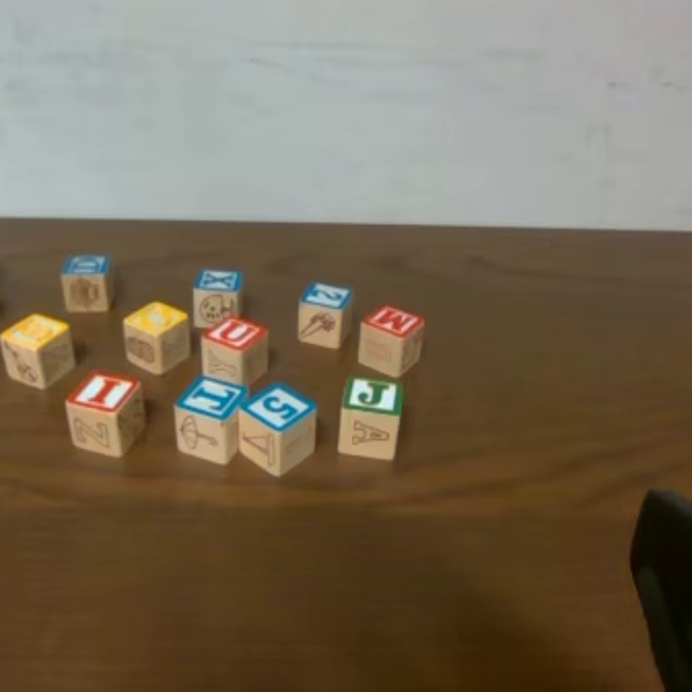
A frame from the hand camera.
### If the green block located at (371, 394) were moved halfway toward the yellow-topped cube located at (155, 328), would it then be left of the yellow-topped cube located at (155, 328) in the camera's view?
No.

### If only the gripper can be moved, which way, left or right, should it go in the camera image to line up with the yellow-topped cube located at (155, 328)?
Left.

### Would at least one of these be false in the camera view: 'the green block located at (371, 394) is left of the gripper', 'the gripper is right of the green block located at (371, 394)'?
Yes.

